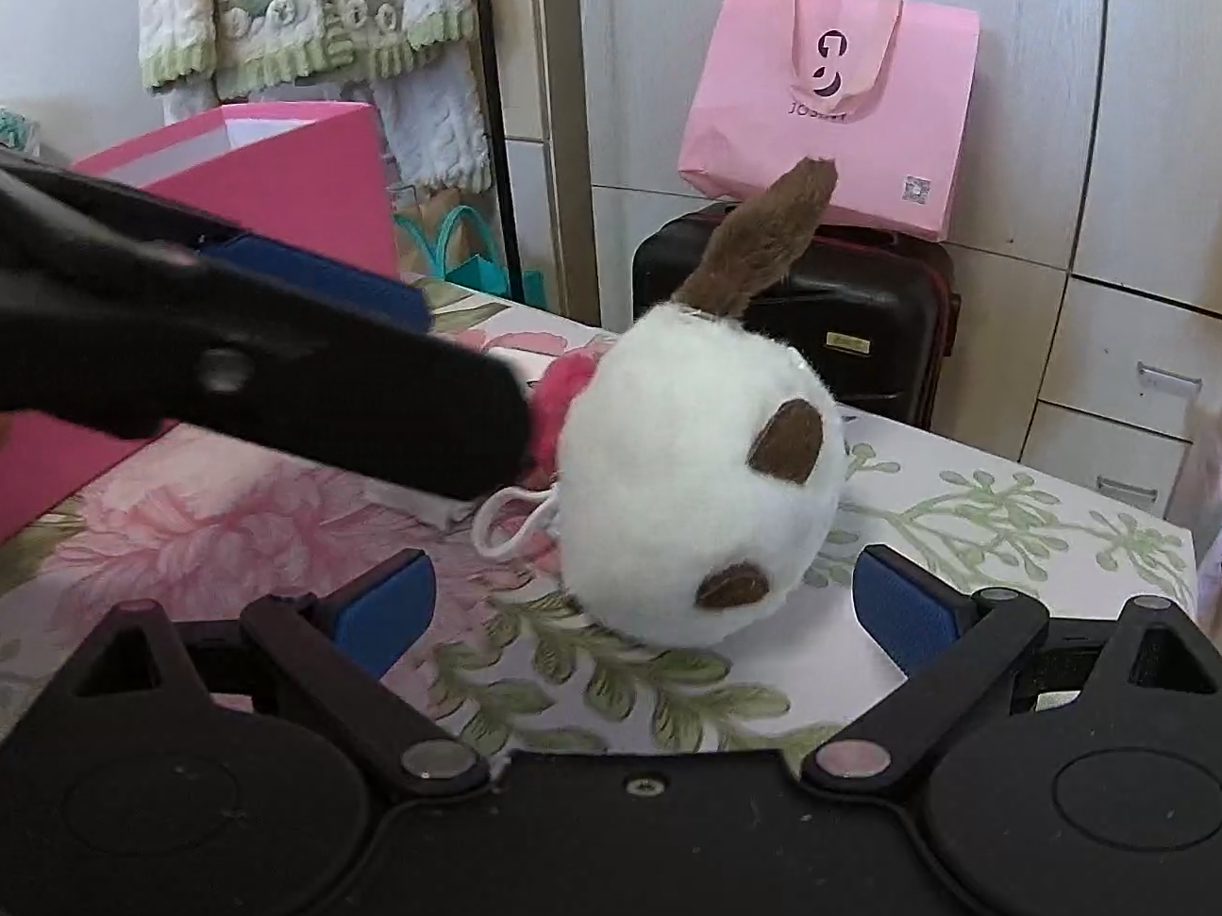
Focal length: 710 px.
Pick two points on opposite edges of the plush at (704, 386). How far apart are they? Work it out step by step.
Actual span ~ 6.4 cm
Edge pixels: (622, 337), (845, 470)
Span in pixels = sqrt((845 - 622)**2 + (470 - 337)**2) = 260 px
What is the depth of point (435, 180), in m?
1.226
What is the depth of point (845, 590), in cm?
20.0
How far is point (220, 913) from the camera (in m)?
0.033
